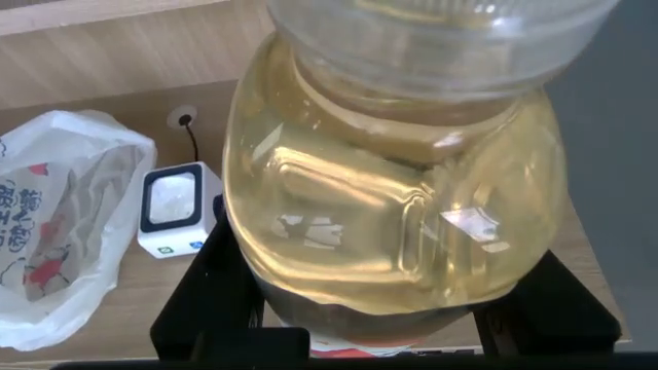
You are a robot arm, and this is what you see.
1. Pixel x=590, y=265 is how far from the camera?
The depth is 387 mm.
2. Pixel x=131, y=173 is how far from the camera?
The depth is 553 mm.
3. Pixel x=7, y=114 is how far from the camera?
The depth is 707 mm.
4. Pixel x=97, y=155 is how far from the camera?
The depth is 570 mm.
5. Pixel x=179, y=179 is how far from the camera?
The depth is 462 mm.
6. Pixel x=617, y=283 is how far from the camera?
The depth is 1062 mm.
